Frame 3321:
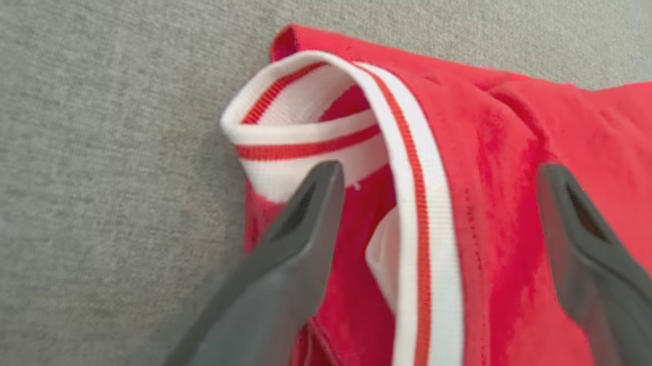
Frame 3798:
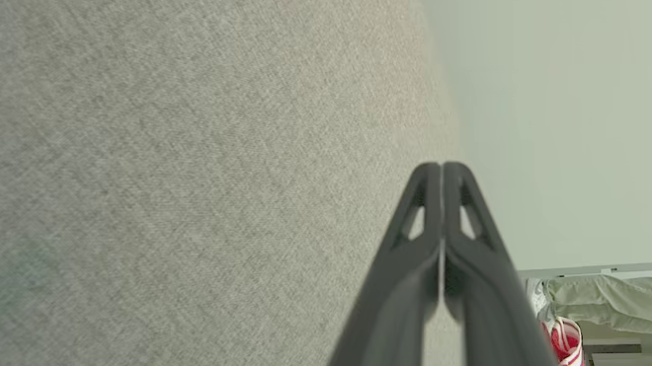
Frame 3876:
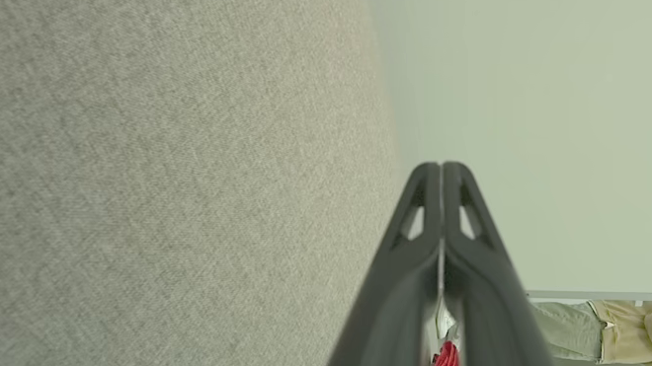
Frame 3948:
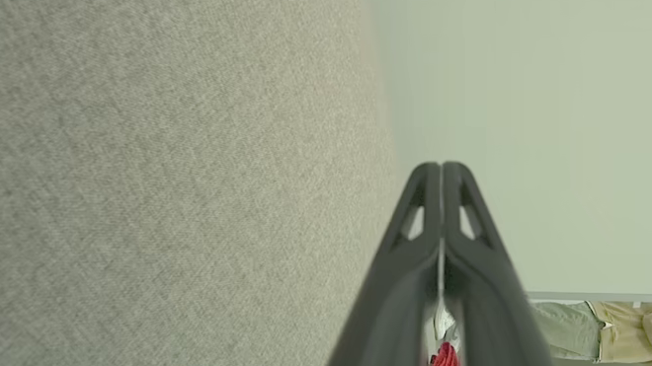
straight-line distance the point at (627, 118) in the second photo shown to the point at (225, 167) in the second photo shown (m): 0.694
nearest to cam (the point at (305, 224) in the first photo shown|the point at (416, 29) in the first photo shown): point at (305, 224) in the first photo shown
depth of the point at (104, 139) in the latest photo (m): 0.155
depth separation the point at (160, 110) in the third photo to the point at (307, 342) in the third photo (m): 0.096
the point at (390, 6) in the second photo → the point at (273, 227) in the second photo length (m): 0.192
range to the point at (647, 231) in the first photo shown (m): 0.168
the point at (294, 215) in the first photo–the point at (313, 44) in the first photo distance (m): 0.055
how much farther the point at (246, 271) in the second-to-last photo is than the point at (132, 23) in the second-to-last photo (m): 0.057
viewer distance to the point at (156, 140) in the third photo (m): 0.169
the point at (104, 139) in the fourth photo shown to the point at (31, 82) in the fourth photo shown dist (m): 0.025
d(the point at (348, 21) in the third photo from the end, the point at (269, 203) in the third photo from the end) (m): 0.119
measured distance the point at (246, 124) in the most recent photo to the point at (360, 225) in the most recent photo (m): 0.162
